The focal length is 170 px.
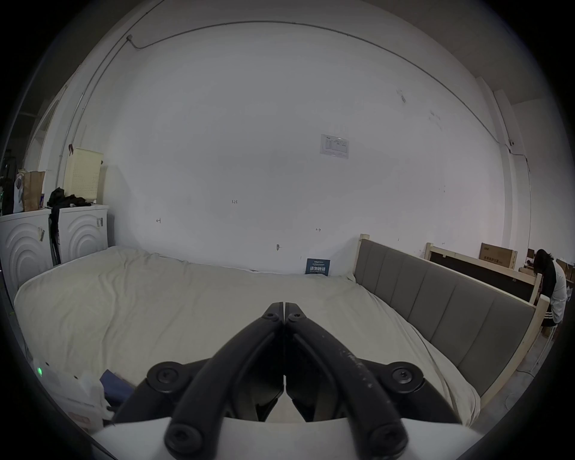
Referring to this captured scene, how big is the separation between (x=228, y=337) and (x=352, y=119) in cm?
156.9

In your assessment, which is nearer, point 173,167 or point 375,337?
point 375,337

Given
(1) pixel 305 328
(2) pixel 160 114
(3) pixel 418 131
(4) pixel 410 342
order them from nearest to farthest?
1. (1) pixel 305 328
2. (4) pixel 410 342
3. (2) pixel 160 114
4. (3) pixel 418 131

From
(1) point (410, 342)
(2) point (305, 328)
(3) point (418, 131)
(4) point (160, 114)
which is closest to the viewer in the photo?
(2) point (305, 328)

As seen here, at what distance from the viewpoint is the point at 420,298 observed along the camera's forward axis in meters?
0.496

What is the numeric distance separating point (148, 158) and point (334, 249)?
168.3 cm

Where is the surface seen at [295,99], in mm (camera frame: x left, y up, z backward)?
(-61, 1011, -1064)

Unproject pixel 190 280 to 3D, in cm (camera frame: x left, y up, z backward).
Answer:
(52.4, -27.0, -79.8)

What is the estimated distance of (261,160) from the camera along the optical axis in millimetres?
1109

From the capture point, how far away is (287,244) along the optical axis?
1.184 metres

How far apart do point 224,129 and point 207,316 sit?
1.198 m

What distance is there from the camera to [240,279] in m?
0.945

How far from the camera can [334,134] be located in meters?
1.122

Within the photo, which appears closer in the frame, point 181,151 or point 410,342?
point 410,342

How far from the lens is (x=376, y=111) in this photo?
1114mm

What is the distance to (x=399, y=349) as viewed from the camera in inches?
15.92

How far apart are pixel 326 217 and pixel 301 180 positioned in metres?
0.315

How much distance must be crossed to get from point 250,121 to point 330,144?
613mm

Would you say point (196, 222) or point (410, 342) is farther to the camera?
point (196, 222)

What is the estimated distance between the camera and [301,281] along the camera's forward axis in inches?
40.24

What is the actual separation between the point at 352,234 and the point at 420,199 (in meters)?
0.794

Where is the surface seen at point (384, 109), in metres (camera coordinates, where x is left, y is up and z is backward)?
(-0.874, 1.093, -1.115)

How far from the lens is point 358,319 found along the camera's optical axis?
2.035 feet
